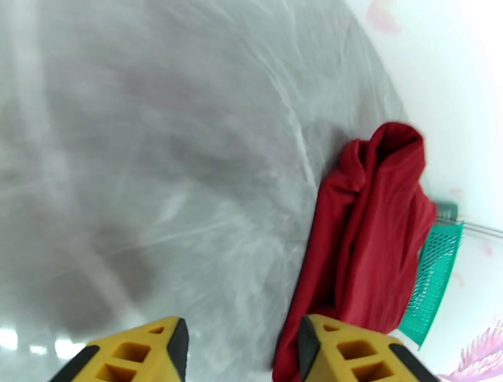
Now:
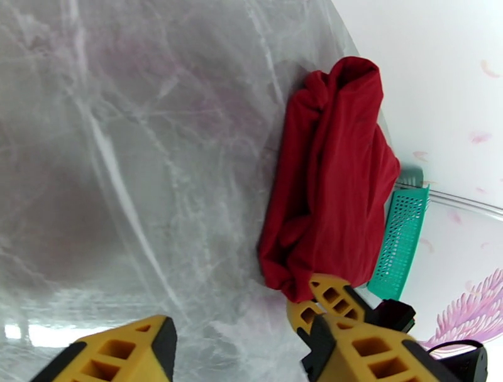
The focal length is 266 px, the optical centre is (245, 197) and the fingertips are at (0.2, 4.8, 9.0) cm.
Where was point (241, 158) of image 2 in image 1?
[264, 261]
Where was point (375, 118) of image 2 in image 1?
[414, 184]
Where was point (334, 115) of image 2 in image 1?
[371, 197]
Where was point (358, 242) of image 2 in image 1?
[387, 302]
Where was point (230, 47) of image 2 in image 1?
[251, 135]
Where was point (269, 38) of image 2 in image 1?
[299, 110]
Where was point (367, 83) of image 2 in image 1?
[409, 156]
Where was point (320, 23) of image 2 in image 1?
[359, 73]
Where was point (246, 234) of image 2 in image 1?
[268, 326]
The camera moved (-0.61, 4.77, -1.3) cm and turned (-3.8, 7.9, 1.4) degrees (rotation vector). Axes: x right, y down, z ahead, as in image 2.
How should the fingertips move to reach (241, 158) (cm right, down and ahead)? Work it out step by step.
In image 1: (264, 261)
Lens distortion: small
With the camera's turn undone = (264, 261) rotated by (3.8, -7.9, -1.4) degrees = (229, 243)
Parallax in y = 243 − 158 = 85 px
Pixels from centre = 243 − 197 = 46 px
Depth = (focal length × move down − pixels from centre × move ahead) / parallax = (266 × 4.77 − 46 × (-1.3)) / 85 = (1268.82 − (-59.8)) / 85 = 1328.62 / 85 = 15.6 cm
Right of the camera = (x − centre x) × depth / focal length = (241 − 245) × 15.6 / 266 = -0.2 cm
Down from the camera = (y − centre y) × depth / focal length = (158 − 197) × 15.6 / 266 = -2.3 cm
Offset = (right, down, depth) − fingertips = (-0.2, -2.3, 15.6) − (0.2, 4.8, 9.0) = (-0.4, -7.1, 6.6) cm
If I closed now, would that point be between the fingertips? no
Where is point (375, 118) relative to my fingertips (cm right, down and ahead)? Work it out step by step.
In image 1: (414, 184)
Lens distortion: too large to triangulate
Depth by eye ≈ 21.7 cm
Right of the camera ≈ 12.2 cm
Down from the camera ≈ -7.4 cm
Offset = (right, down, depth) − fingertips = (12.2, -7.4, 21.7) − (0.2, 4.8, 9.0) = (12.0, -12.2, 12.7) cm
If I closed now, would that point be between the fingertips? no
